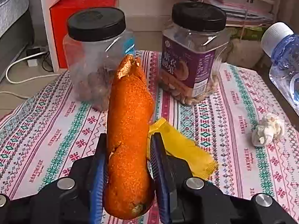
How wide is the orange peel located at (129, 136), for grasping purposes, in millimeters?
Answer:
Best guess: 19 mm.
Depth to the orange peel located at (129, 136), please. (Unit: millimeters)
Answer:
Estimated at 100 mm.
